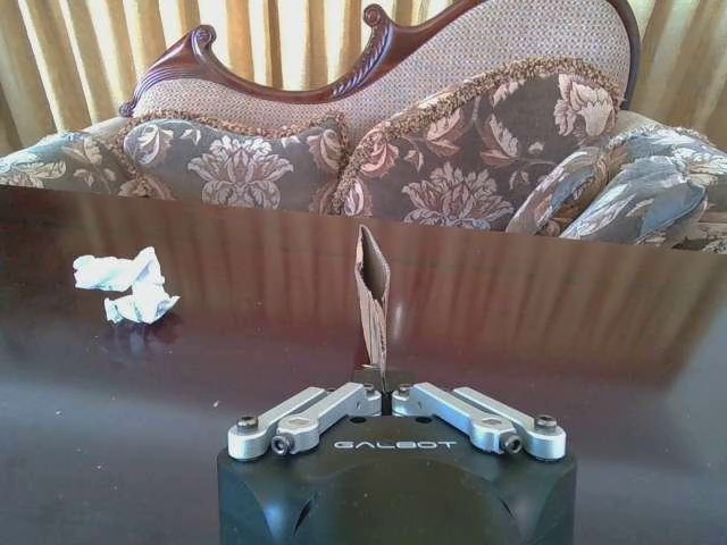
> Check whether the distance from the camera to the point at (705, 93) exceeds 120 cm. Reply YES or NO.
YES
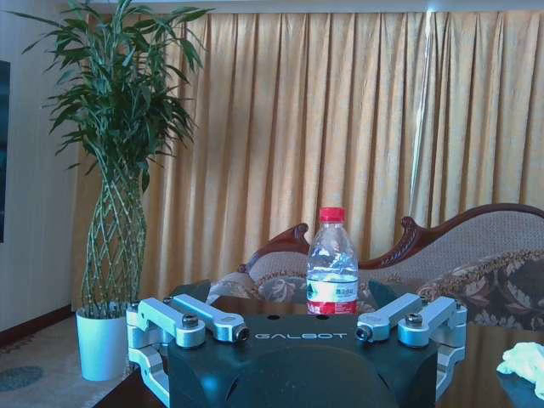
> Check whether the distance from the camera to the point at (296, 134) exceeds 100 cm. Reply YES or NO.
YES
